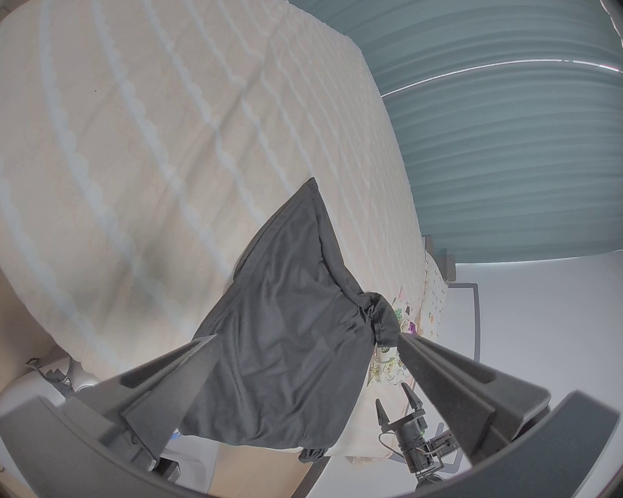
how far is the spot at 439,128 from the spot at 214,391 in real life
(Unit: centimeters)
approx. 174.6 centimeters
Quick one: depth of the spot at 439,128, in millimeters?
approx. 1113 millimeters
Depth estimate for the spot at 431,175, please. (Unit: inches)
approx. 53.9 inches
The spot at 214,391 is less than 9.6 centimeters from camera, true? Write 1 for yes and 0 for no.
0
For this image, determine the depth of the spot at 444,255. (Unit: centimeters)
approx. 181.6 centimeters
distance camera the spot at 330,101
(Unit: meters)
approx. 0.416 meters
